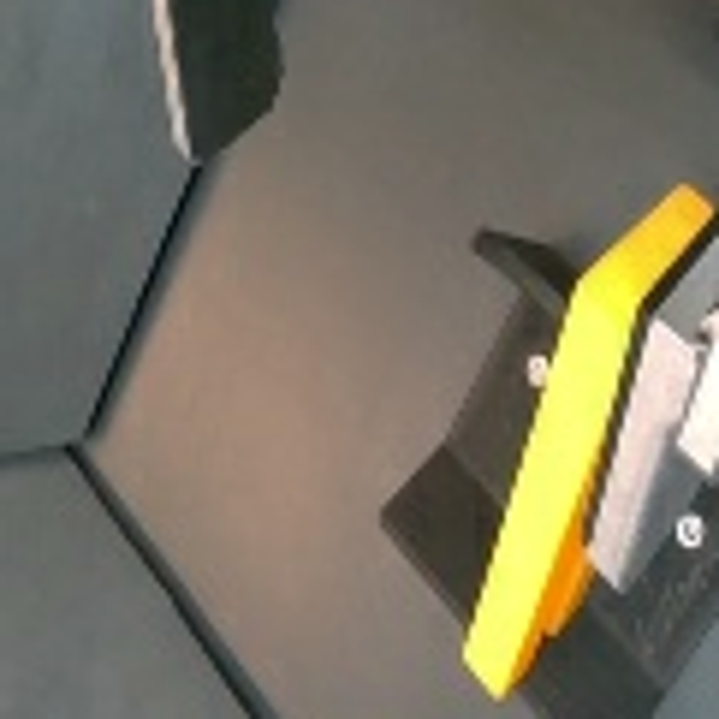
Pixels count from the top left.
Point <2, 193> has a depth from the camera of 45.9 centimeters.
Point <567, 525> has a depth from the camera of 28.2 centimeters.
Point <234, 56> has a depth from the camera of 16.1 centimeters.
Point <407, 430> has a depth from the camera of 41.8 centimeters.
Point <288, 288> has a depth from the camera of 44.8 centimeters.
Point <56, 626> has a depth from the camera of 47.5 centimeters.
